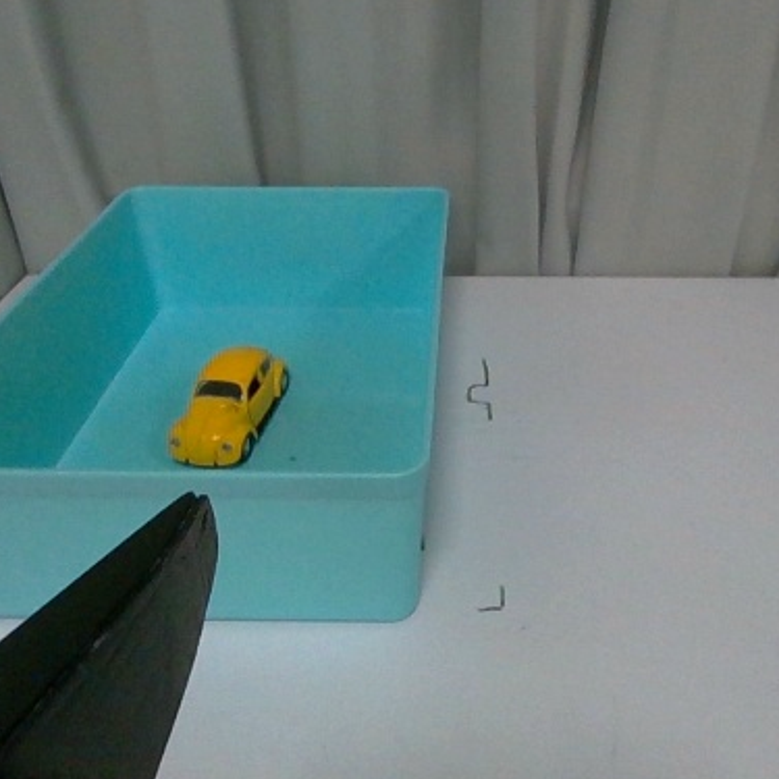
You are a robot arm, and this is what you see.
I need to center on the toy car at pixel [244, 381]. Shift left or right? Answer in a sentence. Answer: Aligning the TCP with the toy car at pixel [244, 381] requires a shift to the left.
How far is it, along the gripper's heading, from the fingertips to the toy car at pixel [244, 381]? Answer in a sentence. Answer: For the fingertips to be even with the toy car at pixel [244, 381], the arm must advance 320mm.
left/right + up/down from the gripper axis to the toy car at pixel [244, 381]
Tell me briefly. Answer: You'd move 134mm left and 197mm down.
